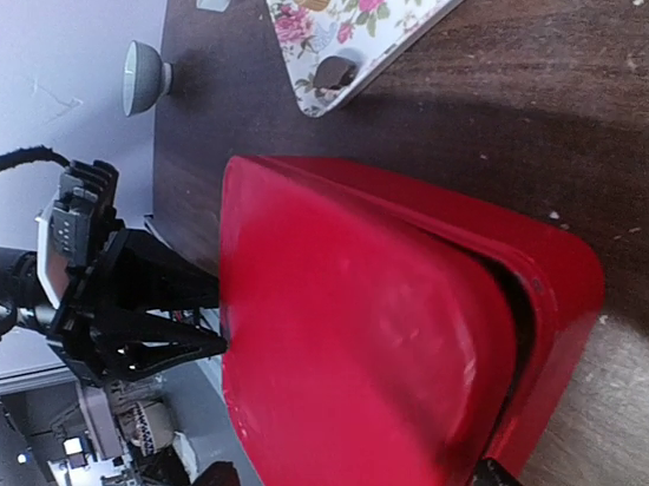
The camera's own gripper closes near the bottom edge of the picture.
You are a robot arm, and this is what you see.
I'm teleoperating. How do I nudge the gripper in its own frame to get to the floral tray located at 366,26?
[a] 0.3 inches to the right / 5.2 inches up / 6.7 inches forward
[b] 0.3 inches to the right / 5.2 inches down / 6.7 inches forward
a
